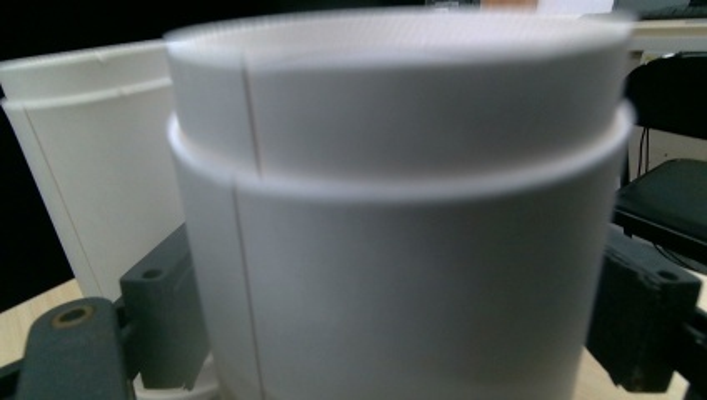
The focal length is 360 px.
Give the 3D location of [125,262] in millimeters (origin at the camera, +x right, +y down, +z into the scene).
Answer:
(-75, 21, 119)

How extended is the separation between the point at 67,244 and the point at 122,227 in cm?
2.4

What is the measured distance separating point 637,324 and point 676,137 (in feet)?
4.612

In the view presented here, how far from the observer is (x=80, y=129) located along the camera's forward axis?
0.102 metres

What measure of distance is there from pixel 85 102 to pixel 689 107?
0.944 metres

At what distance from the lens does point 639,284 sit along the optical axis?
0.212 feet

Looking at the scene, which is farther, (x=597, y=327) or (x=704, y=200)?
(x=704, y=200)

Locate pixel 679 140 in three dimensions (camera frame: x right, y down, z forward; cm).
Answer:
(99.3, -17.9, 109.4)

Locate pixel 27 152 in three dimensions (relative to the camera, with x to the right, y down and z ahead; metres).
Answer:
(-0.099, -0.014, 0.110)

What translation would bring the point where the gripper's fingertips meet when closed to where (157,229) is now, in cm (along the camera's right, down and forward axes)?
(-7.3, 0.3, 0.5)

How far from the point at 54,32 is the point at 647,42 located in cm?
154.4

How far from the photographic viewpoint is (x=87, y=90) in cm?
9.9

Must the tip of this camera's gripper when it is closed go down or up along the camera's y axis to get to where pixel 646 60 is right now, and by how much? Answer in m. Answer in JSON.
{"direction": "up", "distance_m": 0.418}

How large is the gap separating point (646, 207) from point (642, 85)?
0.270m

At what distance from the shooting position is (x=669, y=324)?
0.064 meters

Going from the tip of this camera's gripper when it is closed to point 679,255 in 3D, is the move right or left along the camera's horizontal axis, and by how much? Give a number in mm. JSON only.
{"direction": "right", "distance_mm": 658}

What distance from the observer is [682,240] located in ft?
2.364

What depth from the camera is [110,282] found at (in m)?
0.122

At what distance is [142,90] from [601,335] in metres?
0.131

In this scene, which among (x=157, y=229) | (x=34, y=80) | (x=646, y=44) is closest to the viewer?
(x=34, y=80)

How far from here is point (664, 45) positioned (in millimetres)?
1017

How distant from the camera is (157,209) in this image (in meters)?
0.116

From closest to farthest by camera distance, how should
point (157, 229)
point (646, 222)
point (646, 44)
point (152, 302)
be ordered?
1. point (152, 302)
2. point (157, 229)
3. point (646, 222)
4. point (646, 44)

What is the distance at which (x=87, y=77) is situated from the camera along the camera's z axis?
0.098 m

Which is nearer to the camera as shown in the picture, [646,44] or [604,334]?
[604,334]

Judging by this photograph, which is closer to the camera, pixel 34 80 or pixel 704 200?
pixel 34 80

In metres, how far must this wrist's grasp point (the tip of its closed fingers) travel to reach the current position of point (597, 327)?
0.060
